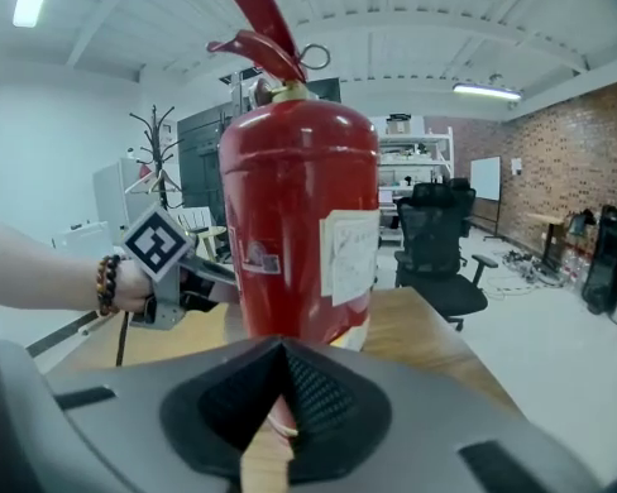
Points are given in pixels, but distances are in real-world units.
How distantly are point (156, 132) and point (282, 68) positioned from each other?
1388mm

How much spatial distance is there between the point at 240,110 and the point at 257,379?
1.197m

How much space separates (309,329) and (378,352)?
341 mm

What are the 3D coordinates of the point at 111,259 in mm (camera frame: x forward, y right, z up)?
(158, -232, -19)

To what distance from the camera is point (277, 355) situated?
0.096 metres

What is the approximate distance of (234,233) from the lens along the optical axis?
0.125m

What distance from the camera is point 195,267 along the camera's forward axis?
0.205m

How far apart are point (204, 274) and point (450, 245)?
1.611m

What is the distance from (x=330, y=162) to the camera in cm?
9.8

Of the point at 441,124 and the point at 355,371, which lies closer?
the point at 355,371

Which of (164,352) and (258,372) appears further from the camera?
(164,352)

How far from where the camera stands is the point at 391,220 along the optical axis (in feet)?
12.622

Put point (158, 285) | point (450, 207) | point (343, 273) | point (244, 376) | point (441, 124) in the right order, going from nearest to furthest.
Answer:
point (244, 376) < point (343, 273) < point (158, 285) < point (450, 207) < point (441, 124)

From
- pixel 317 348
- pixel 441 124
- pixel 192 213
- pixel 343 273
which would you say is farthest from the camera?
pixel 441 124

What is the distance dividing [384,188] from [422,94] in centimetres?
205.6

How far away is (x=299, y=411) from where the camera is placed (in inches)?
3.31

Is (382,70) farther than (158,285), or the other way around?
(382,70)

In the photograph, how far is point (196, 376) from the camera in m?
0.057

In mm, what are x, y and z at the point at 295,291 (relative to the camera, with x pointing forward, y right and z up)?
(115, -8, -28)

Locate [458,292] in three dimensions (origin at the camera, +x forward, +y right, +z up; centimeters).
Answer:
(105.0, 94.7, -29.4)

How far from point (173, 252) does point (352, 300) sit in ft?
0.610

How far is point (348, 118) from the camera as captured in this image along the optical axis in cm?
10.1

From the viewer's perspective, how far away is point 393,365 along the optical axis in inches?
2.91
